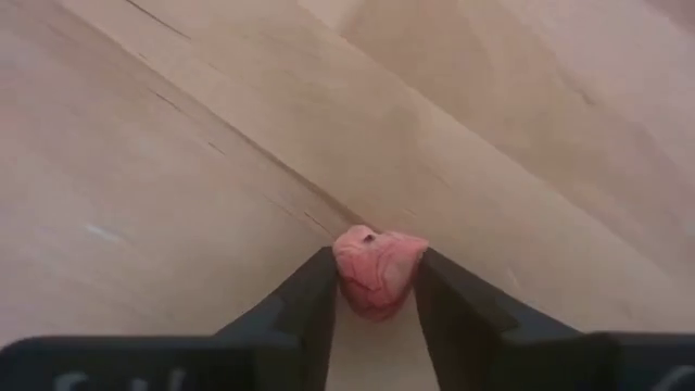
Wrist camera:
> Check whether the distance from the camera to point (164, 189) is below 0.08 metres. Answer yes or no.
no
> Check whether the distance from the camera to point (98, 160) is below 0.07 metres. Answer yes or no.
no
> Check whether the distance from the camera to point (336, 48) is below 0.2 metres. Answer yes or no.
yes
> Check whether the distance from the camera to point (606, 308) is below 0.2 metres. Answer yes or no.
yes
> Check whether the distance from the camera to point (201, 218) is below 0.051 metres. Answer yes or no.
no
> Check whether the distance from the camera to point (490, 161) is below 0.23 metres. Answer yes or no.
yes
